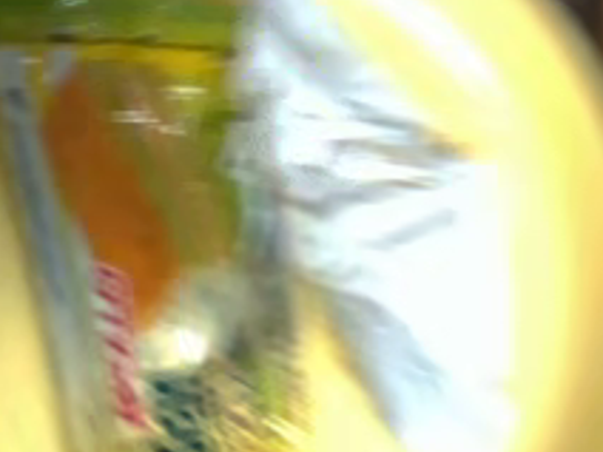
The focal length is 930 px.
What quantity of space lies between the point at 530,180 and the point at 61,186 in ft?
0.350

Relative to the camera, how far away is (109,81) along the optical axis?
0.587ft

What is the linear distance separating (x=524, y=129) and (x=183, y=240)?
0.083 meters

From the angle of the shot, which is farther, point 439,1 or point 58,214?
point 439,1

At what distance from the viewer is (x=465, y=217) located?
21.6cm

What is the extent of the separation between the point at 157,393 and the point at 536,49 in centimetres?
10.9

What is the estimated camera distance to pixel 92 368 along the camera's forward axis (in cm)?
17.7

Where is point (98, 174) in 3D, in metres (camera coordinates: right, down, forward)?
(-0.039, -0.010, 0.177)

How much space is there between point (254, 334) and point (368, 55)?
0.066m

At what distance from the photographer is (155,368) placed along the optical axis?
18.1 cm

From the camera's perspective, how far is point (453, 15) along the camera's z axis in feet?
0.688

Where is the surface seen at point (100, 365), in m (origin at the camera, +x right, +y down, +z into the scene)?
(-0.040, 0.027, 0.178)

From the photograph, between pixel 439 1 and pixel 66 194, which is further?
pixel 439 1

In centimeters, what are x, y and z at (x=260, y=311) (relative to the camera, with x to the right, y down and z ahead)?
(-0.9, 1.8, 19.3)

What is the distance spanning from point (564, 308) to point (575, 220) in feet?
0.066

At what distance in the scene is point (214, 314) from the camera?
187 mm

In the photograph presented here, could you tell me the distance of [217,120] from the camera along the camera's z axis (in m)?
0.189

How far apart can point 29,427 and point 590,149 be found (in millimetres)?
134

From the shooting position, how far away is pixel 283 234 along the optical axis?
0.197 metres

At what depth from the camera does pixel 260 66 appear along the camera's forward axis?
197mm

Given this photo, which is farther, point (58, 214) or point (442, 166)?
point (442, 166)
